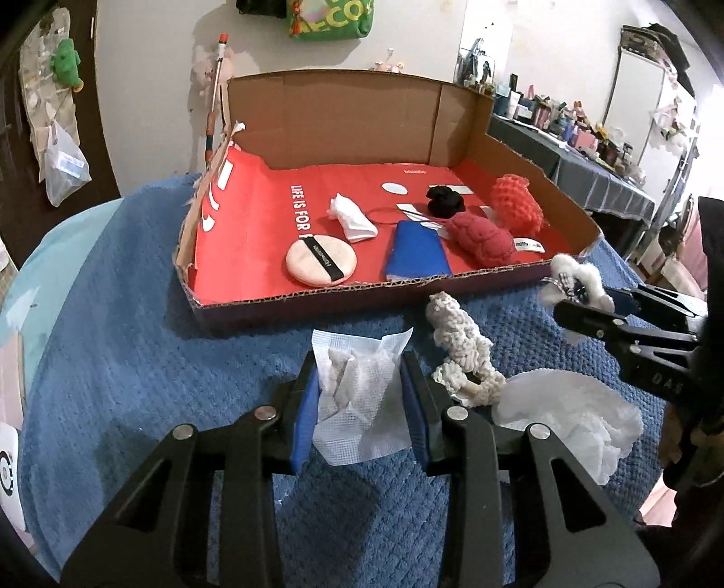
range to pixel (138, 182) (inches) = 40.7
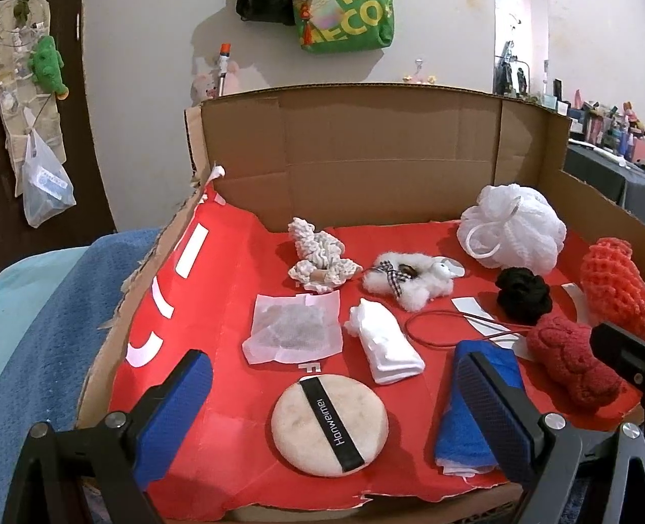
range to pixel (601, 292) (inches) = 6.2
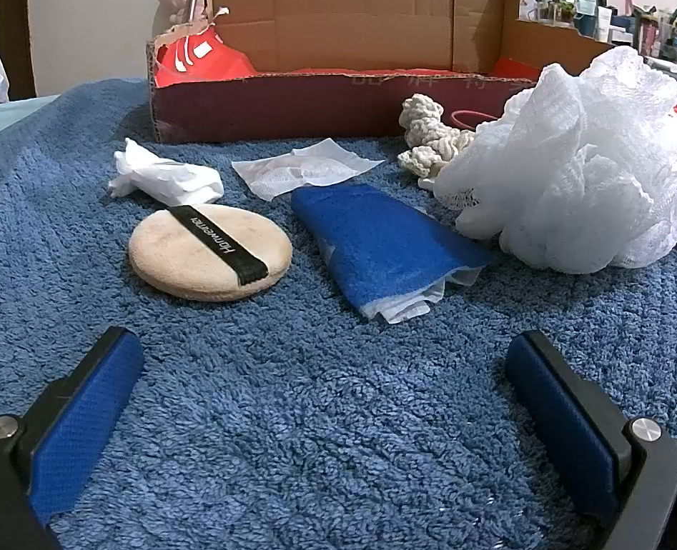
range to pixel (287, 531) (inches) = 2.8
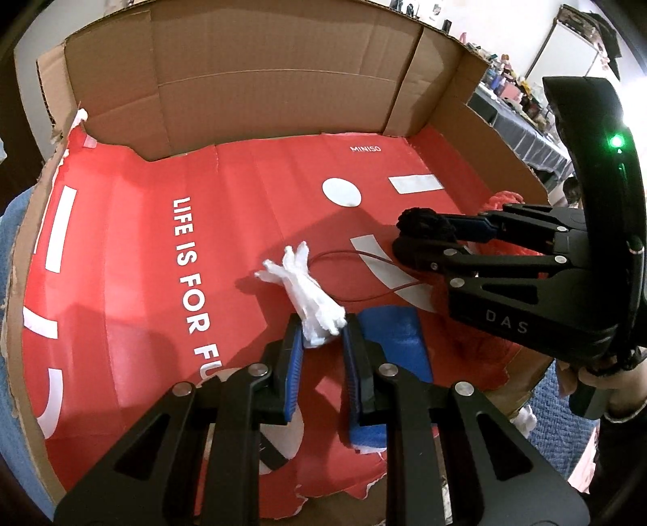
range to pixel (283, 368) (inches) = 3.0
